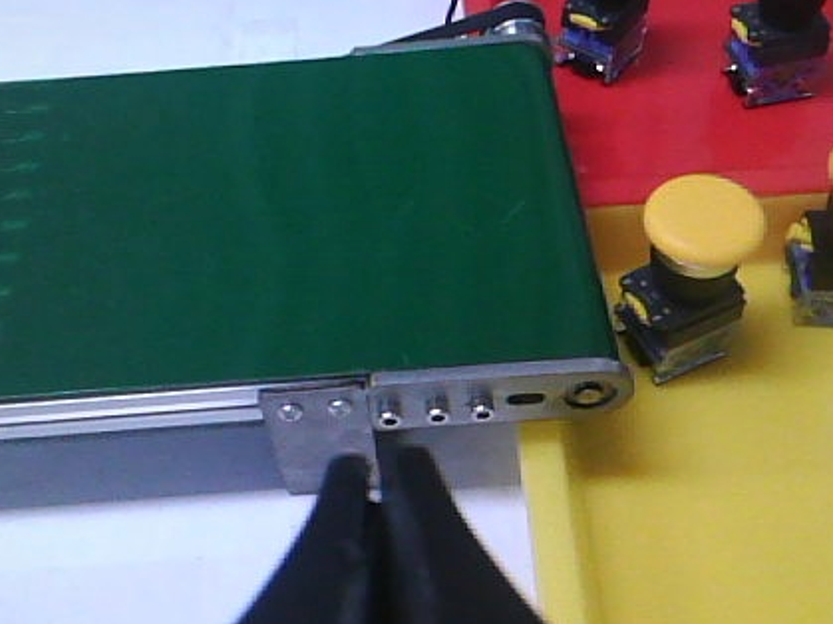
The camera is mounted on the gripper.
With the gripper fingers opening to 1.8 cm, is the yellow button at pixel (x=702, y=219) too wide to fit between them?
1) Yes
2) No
1)
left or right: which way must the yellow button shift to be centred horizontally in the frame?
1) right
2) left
2)
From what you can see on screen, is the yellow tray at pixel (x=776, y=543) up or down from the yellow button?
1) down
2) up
1)
